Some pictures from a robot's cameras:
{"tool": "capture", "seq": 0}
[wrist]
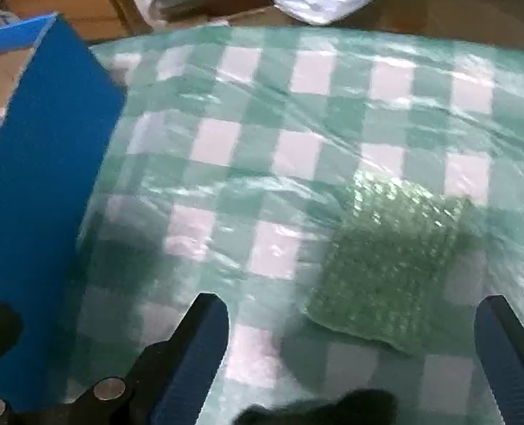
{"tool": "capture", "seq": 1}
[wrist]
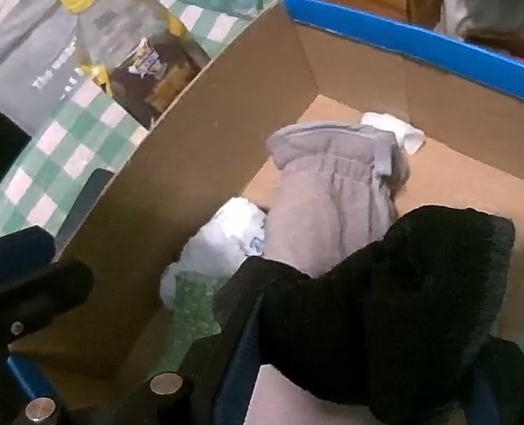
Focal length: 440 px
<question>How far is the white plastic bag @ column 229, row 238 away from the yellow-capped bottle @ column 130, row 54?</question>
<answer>Looks like 14.2 cm.</answer>
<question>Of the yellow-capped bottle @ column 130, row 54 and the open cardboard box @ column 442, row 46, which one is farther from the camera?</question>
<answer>That would be the yellow-capped bottle.</answer>
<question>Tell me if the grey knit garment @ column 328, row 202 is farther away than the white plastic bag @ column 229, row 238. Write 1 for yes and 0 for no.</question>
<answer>0</answer>
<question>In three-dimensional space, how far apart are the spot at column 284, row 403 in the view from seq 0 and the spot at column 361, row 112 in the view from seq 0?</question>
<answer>Just about 20.1 cm.</answer>
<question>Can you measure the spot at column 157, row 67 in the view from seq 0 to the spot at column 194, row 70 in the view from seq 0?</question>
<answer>Straight line: 4.2 cm.</answer>
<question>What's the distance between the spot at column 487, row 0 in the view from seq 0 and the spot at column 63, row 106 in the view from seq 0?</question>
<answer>The distance is about 45.1 cm.</answer>
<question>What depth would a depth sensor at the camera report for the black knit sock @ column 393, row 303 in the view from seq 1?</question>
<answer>I'd say 8.9 cm.</answer>
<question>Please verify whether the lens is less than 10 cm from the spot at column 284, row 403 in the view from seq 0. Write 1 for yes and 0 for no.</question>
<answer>0</answer>
